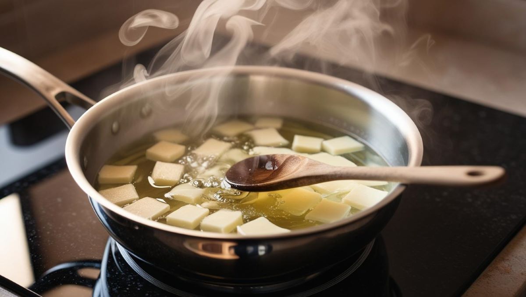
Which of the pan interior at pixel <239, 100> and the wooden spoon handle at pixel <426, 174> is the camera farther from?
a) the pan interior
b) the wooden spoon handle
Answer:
a
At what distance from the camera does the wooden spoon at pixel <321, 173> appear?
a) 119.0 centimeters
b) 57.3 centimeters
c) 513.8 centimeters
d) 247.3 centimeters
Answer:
b
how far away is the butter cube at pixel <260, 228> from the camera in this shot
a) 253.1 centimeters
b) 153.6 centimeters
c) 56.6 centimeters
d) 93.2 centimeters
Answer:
c
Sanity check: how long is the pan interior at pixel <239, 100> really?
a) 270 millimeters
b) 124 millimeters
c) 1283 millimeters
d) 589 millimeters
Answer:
a
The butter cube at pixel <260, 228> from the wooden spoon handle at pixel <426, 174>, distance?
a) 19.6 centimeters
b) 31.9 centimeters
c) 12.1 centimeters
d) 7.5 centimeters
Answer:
c
